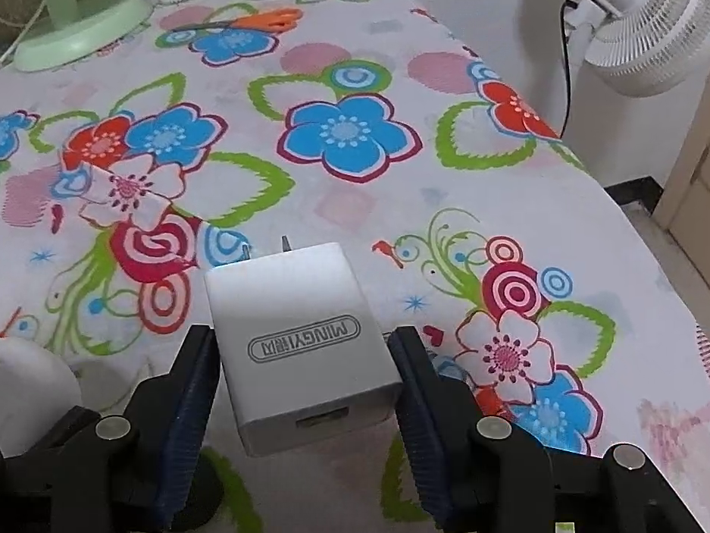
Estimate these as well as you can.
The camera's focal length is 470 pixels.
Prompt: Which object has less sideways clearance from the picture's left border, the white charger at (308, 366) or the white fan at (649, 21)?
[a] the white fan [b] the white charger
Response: b

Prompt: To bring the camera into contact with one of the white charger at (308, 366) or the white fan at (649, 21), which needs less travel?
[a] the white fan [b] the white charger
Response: b

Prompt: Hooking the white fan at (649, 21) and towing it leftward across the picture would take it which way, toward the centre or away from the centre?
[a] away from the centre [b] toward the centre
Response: b

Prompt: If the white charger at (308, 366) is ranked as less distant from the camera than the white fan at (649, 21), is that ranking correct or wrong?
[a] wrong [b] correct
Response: b

